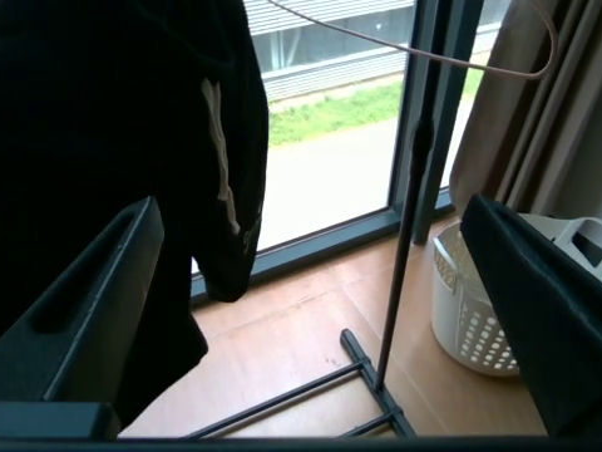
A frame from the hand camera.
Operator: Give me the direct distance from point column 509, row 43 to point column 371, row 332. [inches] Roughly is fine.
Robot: 35
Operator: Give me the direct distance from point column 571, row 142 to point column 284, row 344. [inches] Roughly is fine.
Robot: 40
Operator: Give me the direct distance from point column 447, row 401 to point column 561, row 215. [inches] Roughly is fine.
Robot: 29
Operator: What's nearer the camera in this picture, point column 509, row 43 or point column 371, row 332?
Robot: point column 509, row 43
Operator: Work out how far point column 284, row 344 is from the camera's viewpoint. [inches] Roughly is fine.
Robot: 48
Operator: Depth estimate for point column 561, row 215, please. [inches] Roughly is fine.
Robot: 55
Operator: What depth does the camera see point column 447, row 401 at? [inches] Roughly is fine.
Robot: 44
